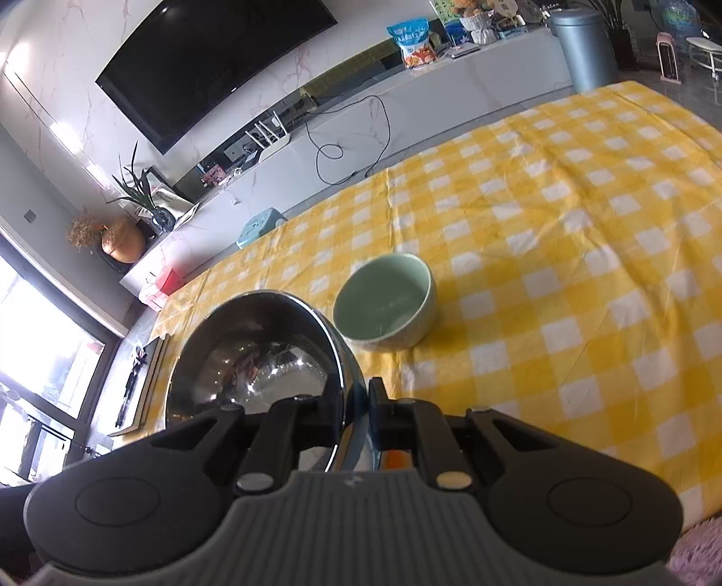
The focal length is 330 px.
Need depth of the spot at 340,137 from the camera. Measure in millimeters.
1379 millimeters
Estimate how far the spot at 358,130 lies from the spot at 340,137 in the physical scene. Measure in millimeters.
86 millimeters
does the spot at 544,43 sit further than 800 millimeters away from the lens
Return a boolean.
true
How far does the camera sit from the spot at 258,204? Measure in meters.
1.631 meters
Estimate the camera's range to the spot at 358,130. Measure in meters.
1.355 meters
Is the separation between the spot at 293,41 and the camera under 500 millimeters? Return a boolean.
false
